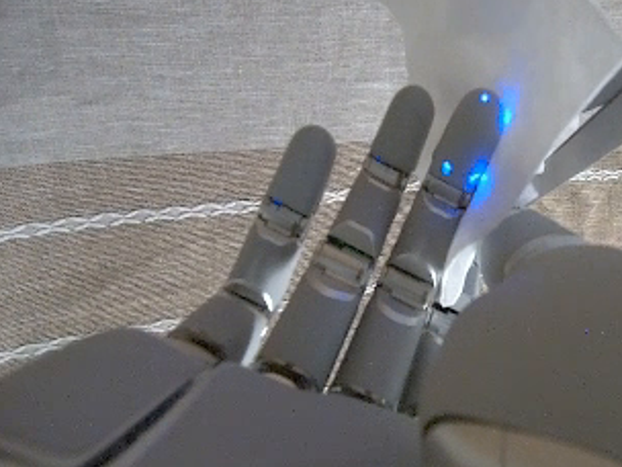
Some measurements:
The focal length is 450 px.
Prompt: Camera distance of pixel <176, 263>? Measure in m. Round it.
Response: about 0.51 metres

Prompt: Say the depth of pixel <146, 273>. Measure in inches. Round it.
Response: about 20 inches

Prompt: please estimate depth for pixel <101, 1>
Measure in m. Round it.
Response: about 0.48 metres

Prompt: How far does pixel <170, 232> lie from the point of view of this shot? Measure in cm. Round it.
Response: about 51 centimetres

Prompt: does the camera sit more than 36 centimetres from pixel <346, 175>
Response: yes

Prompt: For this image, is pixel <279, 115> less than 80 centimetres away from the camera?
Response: yes

